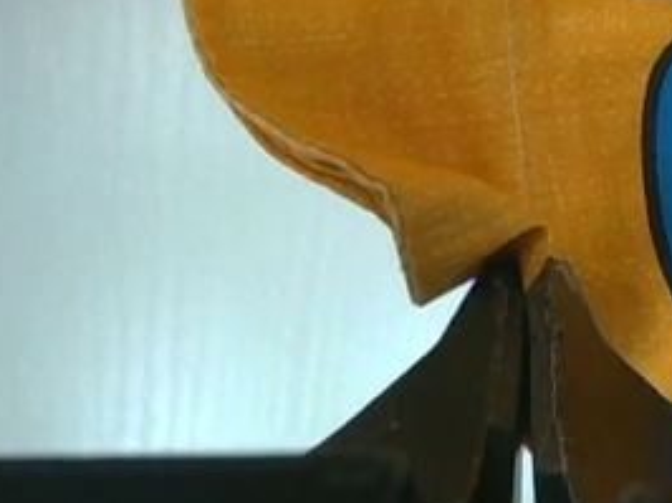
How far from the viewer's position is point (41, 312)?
24.0cm

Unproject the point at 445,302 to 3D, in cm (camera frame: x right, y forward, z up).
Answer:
(2.9, 25.9, -1.3)

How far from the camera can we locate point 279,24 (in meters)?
0.17

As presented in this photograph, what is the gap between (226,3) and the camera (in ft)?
0.54

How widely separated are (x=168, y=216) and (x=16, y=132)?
3.6cm

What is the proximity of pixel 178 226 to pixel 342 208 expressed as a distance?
1.45 inches

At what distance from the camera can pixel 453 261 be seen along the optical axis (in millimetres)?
135

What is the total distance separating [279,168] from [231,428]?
0.08 m

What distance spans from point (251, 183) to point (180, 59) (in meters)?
0.03

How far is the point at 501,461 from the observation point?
80mm

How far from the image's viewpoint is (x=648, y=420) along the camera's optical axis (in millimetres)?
83

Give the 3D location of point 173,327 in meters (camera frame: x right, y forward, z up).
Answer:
(-0.038, 0.249, -0.017)

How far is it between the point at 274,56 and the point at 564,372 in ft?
0.29

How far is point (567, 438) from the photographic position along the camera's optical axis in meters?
0.08

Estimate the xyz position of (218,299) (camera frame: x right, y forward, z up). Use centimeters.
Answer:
(-2.7, 24.6, -1.1)

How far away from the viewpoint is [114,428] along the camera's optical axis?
265mm

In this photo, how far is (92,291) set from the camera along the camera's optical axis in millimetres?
239
